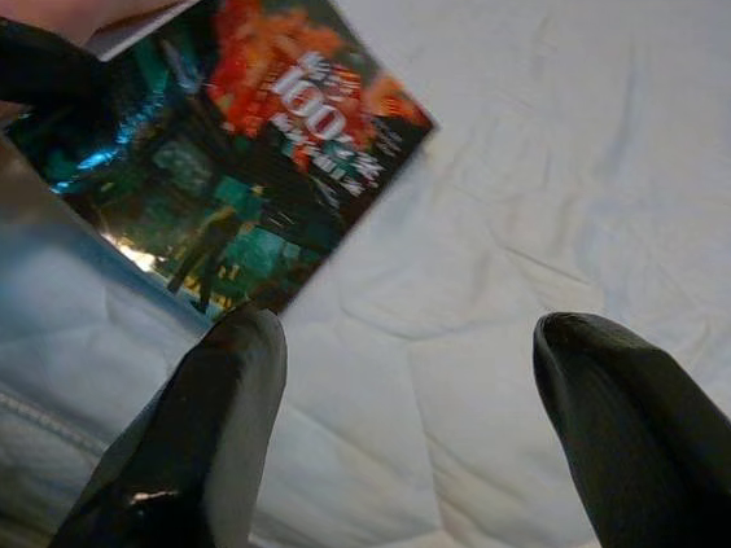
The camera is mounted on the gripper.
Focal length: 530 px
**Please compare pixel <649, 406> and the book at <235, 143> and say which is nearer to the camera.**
Pixel <649, 406>.

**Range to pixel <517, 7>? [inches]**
Roughly 23.1 in.

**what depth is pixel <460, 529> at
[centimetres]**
Roughly 24.2 cm.

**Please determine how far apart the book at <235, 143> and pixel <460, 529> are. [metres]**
Roughly 0.223 m.

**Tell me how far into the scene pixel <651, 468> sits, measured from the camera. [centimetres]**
Roughly 6.4 cm.

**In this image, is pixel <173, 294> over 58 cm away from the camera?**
No.

